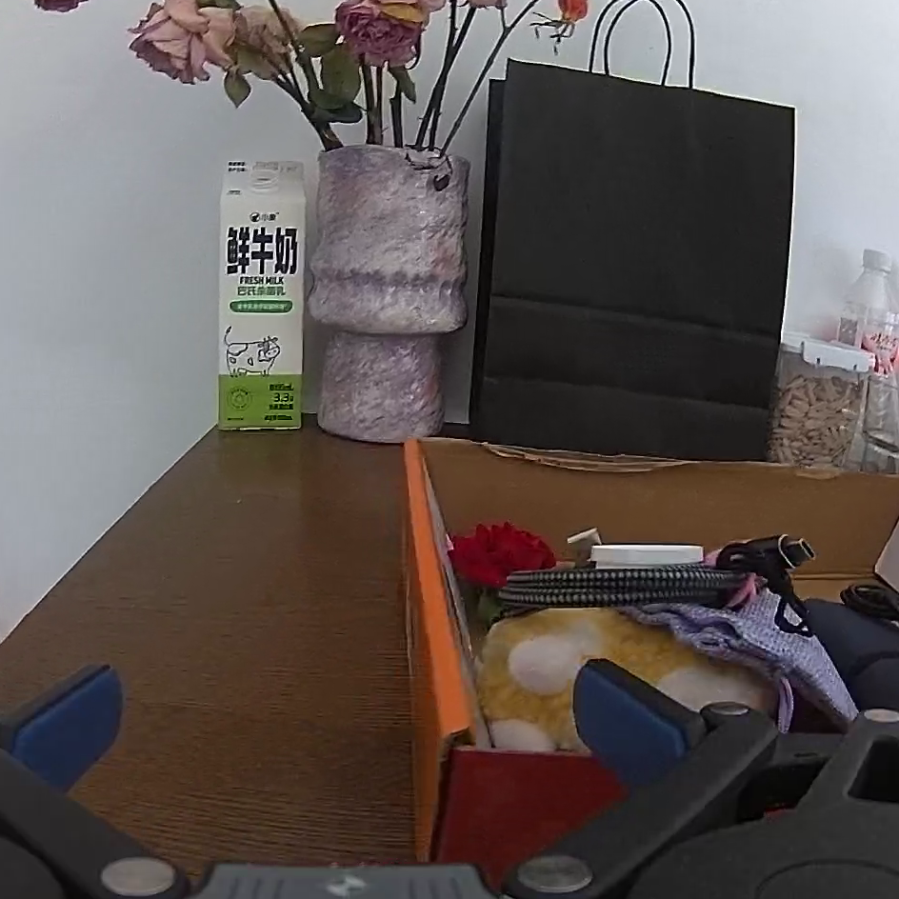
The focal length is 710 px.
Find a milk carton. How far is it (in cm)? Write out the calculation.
Location: (261, 249)
Endpoints: (220, 294), (302, 297)
Apparent size = sqrt((302 - 220)^2 + (297 - 294)^2) = 82 px
Actual size ≈ 6.9 cm
Distance from the camera = focal length * actual size / apparent size = 710 * 6.9 / 82 = 59.7 cm
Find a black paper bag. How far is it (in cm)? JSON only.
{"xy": [637, 210], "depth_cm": 50.5}
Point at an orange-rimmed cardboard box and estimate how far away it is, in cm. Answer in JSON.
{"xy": [489, 808], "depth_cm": 14.4}
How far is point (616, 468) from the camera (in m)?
0.351
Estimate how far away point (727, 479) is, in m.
0.349
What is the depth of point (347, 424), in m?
0.598
